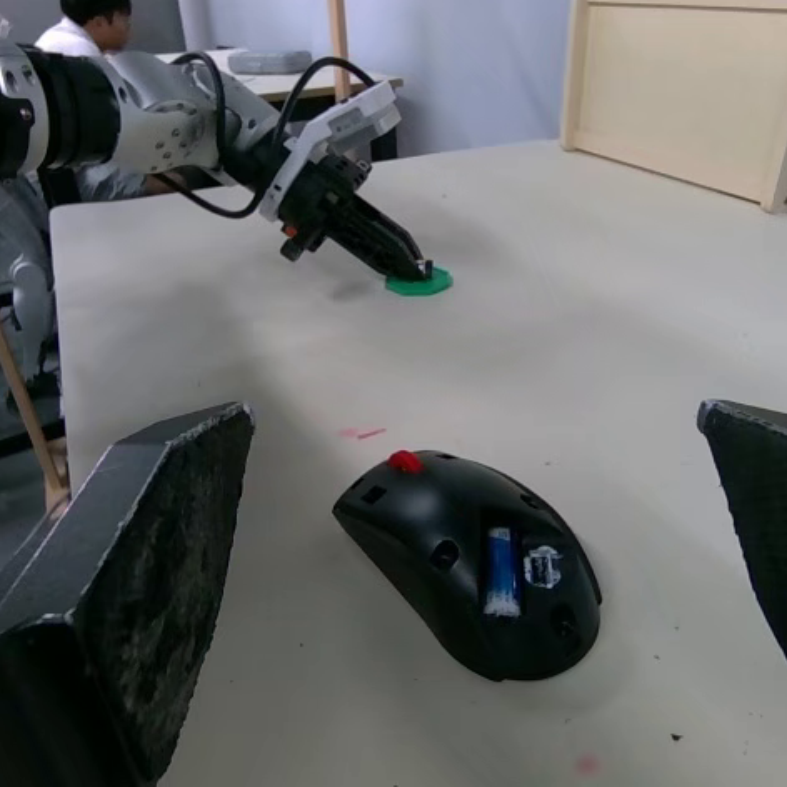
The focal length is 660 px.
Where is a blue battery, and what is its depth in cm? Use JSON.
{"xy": [501, 571], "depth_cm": 20.8}
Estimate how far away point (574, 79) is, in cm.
75.9
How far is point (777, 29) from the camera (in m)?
0.554
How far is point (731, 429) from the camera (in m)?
0.095
